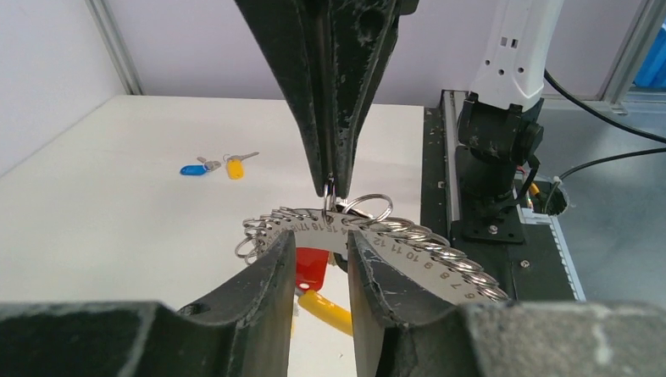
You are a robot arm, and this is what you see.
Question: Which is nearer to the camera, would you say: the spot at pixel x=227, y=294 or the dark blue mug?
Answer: The camera can't see the dark blue mug from here.

Question: Tell me how far into the scene the spot at pixel x=97, y=107 sits, measured from the camera.
Answer: Roughly 802mm from the viewpoint.

Question: Find a red tag. Give the pixel, then the depth in mm.
Answer: x=311, y=264, 177mm

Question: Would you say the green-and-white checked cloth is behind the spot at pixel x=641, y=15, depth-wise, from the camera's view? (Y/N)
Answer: I can't spot any green-and-white checked cloth.

Question: What depth would a depth sensor at the camera report for the spot at pixel x=76, y=277?
Answer: The camera is 437mm from the spot at pixel x=76, y=277.

